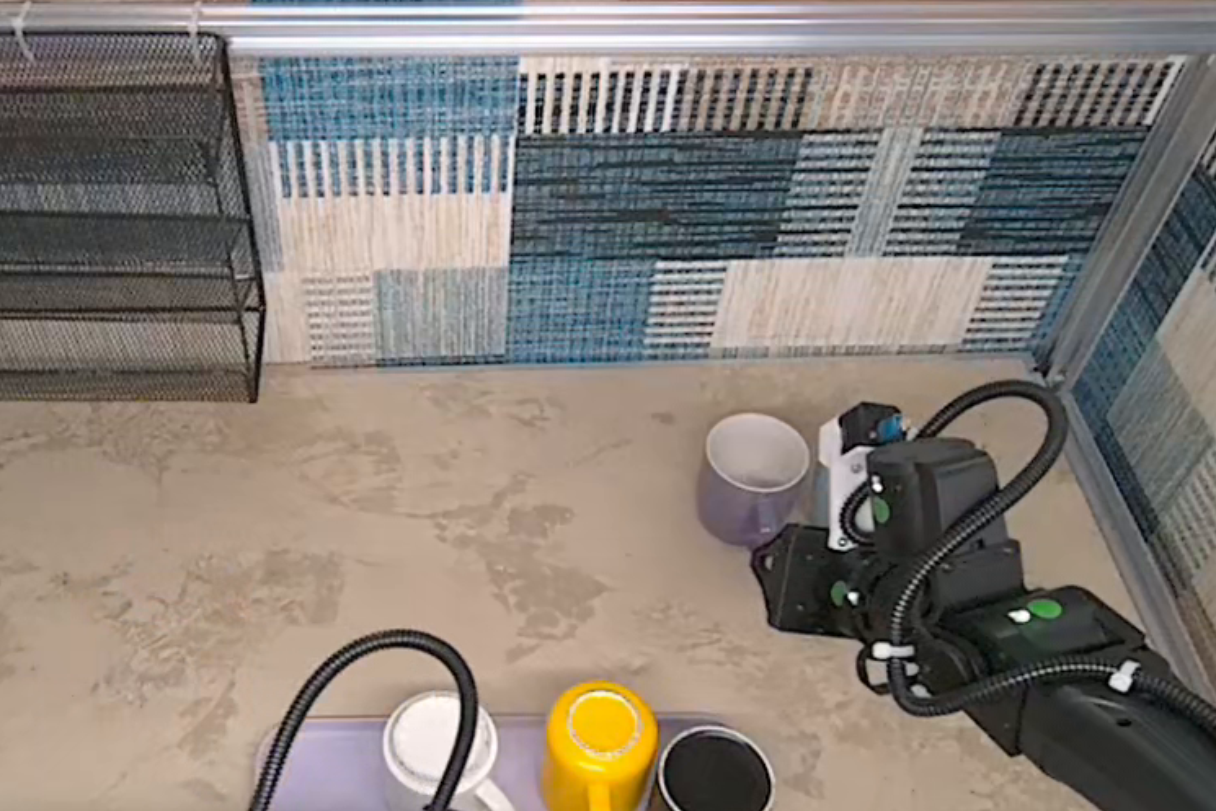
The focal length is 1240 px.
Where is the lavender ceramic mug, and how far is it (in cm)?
(754, 467), 110.6 cm
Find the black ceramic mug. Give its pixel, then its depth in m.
(714, 785), 0.848 m
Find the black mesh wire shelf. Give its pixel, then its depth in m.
(5, 216), 1.126 m
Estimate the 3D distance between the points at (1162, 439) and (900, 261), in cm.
28.2
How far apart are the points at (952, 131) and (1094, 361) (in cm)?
30.8
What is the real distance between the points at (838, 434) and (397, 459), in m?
0.475
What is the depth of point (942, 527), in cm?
64.4
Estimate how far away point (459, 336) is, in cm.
124.8
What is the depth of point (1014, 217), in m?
1.149
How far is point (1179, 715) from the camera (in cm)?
54.4
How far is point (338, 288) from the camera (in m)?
1.194
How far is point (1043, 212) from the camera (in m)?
1.145
